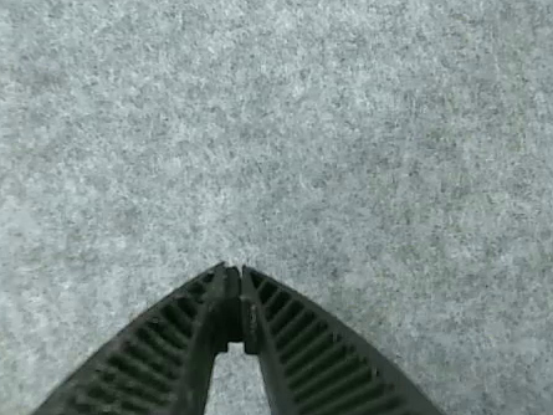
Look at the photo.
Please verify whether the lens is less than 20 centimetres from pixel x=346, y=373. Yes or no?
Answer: Yes.
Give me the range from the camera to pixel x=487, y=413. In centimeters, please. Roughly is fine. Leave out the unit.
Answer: 16
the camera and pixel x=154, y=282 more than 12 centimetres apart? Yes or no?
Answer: Yes.
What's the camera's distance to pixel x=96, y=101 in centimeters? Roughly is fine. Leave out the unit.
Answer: 16
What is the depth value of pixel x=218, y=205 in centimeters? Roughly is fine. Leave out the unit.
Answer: 16
